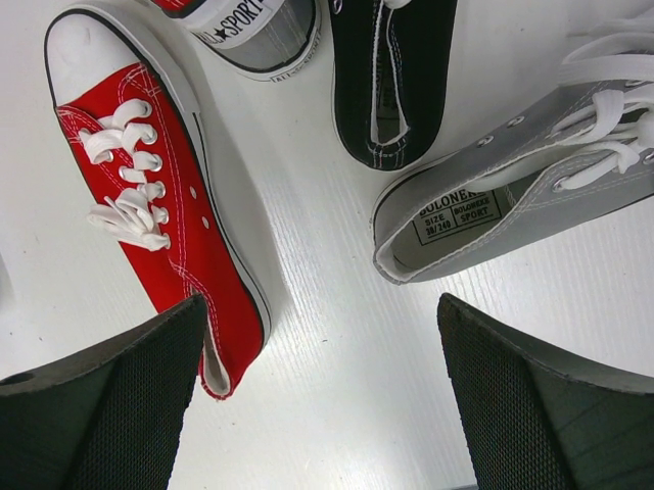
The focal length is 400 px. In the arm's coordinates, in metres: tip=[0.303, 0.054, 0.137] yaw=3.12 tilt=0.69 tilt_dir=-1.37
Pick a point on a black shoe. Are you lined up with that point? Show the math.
Black shoe: at (386, 133)
Spot straight below the gripper: (354, 239)
Offset right in the picture ≈ 0.022 m
Offset up in the picture ≈ 0.065 m
Picture right, in the arm's axes = (cos(yaw), sin(yaw)) = (cos(3.12), sin(3.12)) = (-1.000, 0.022)
Picture up, in the arm's axes = (-sin(yaw), cos(yaw)) = (-0.022, -1.000)
Move = offset right × picture right + offset up × picture up = 0.022 × (-1.000, 0.022) + 0.065 × (-0.022, -1.000) = (-0.023, -0.065) m
Goal = tip + move = (0.303, 0.054) + (-0.023, -0.065) = (0.280, -0.011) m
Distance to move = √((-0.023)² + (-0.065)²) = 0.069 m
Lined up (within 0.02 m)? 0.069 ≥ 0.02, so no
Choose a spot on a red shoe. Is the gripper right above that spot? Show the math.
Red shoe: at (126, 104)
Spot straight below the gripper: (354, 239)
Offset right in the picture ≈ -0.125 m
Offset up in the picture ≈ 0.085 m
Picture right, in the arm's axes = (cos(yaw), sin(yaw)) = (cos(3.12), sin(3.12)) = (-1.000, 0.022)
Picture up, in the arm's axes = (-sin(yaw), cos(yaw)) = (-0.022, -1.000)
Move = offset right × picture right + offset up × picture up = -0.125 × (-1.000, 0.022) + 0.085 × (-0.022, -1.000) = (0.123, -0.088) m
Goal = tip + move = (0.303, 0.054) + (0.123, -0.088) = (0.426, -0.034) m
Distance to move = √(0.123² + (-0.088)²) = 0.151 m
Lined up (within 0.02 m)? 0.151 ≥ 0.02, so no
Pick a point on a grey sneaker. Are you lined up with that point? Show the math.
Grey sneaker: at (566, 163)
Spot straight below the gripper: (354, 239)
Offset right in the picture ≈ 0.101 m
Offset up in the picture ≈ 0.050 m
Picture right, in the arm's axes = (cos(yaw), sin(yaw)) = (cos(3.12), sin(3.12)) = (-1.000, 0.022)
Picture up, in the arm's axes = (-sin(yaw), cos(yaw)) = (-0.022, -1.000)
Move = offset right × picture right + offset up × picture up = 0.101 × (-1.000, 0.022) + 0.050 × (-0.022, -1.000) = (-0.102, -0.048) m
Goal = tip + move = (0.303, 0.054) + (-0.102, -0.048) = (0.201, 0.006) m
Distance to move = √((-0.102)² + (-0.048)²) = 0.113 m
Lined up (within 0.02 m)? 0.113 ≥ 0.02, so no
